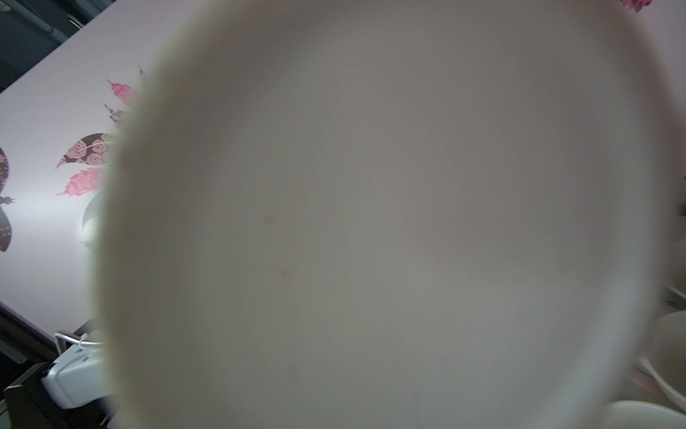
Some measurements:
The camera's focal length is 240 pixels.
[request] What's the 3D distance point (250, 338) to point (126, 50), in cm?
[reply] About 74.2 cm.
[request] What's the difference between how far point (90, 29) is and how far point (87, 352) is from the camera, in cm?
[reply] About 24.4 cm.
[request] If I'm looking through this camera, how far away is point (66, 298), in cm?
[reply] About 57.7 cm.
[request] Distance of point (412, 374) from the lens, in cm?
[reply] About 7.9 cm.
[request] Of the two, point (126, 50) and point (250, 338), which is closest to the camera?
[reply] Point (250, 338).
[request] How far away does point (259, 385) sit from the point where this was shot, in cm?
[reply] About 8.2 cm.
